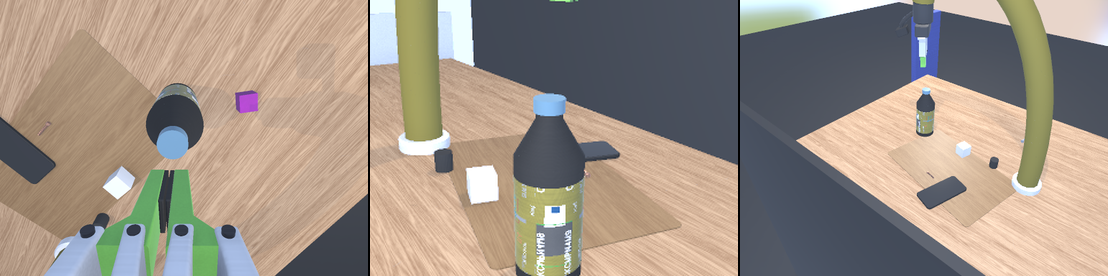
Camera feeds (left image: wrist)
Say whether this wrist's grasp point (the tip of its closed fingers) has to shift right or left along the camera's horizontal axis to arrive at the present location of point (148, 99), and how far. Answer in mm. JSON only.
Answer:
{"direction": "left", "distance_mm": 56}

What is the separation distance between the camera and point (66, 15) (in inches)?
12.81

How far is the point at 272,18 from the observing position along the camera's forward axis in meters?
0.327

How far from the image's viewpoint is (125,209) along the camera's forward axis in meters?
0.462

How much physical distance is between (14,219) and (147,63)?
18.01 inches

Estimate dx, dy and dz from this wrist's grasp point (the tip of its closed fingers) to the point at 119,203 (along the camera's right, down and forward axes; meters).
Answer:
(-0.131, 0.117, 0.341)

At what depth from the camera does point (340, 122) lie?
39.0cm

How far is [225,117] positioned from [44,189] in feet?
1.308

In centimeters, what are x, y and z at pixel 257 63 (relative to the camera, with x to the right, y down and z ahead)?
(12.2, -12.5, 35.1)

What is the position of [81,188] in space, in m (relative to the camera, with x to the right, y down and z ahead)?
(-0.214, 0.105, 0.439)

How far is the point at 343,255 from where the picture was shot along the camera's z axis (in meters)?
1.519

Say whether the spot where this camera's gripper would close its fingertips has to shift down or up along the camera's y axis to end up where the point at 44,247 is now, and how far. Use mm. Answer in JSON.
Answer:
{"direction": "down", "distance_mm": 236}

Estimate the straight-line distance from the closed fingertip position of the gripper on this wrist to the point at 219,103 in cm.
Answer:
28.4

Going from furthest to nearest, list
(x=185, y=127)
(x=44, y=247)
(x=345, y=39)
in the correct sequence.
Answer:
1. (x=44, y=247)
2. (x=345, y=39)
3. (x=185, y=127)

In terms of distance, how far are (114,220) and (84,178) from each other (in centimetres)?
12.0

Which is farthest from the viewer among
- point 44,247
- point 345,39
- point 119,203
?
point 44,247

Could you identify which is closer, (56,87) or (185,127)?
(185,127)

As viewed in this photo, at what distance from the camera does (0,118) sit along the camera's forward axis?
38.0cm

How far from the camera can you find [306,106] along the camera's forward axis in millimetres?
379

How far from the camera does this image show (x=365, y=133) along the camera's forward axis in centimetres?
39.8

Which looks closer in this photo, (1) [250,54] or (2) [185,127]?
(2) [185,127]

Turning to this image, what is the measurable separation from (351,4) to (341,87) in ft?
0.411

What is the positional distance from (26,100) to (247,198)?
0.464 meters

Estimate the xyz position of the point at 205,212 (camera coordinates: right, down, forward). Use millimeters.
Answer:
(48, 166, 466)

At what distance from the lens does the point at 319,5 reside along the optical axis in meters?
0.321

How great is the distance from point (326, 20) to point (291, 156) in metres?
0.235

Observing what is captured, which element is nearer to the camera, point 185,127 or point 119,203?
point 185,127
